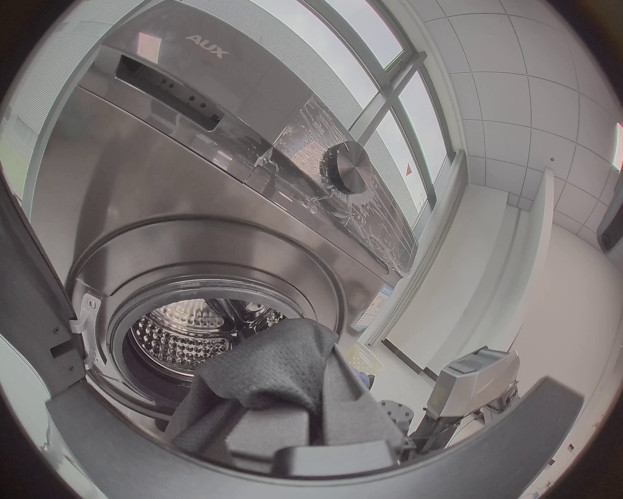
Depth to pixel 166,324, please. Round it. about 35 centimetres
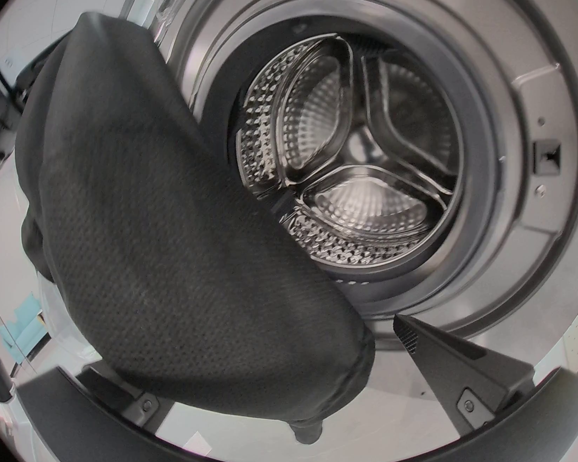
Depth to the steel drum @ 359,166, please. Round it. about 38 centimetres
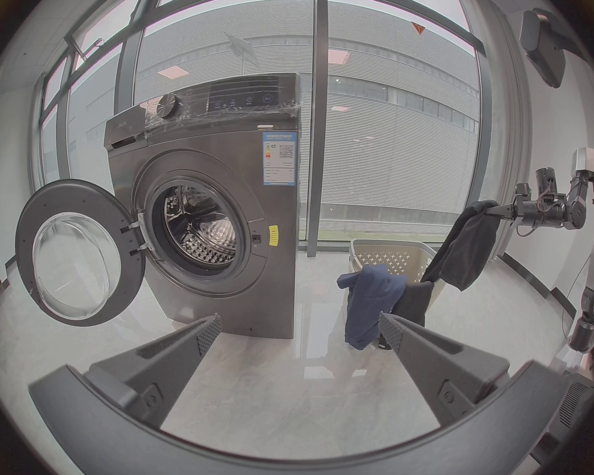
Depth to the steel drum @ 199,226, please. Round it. about 74 centimetres
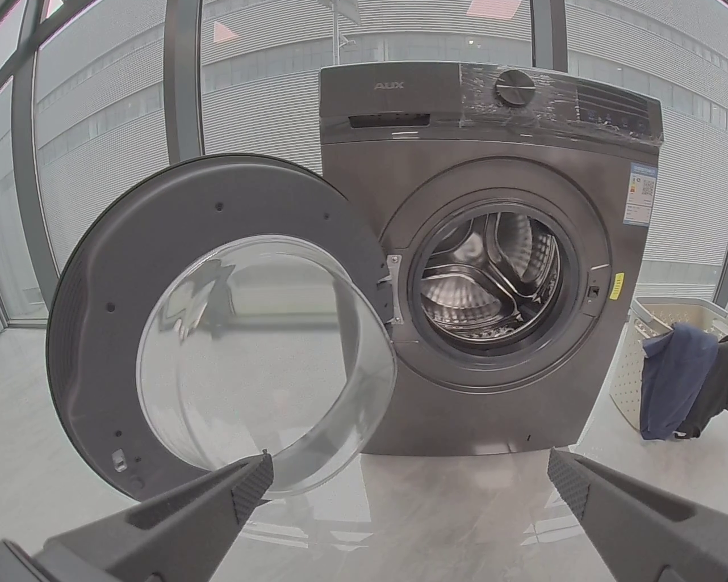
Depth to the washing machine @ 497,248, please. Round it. about 73 centimetres
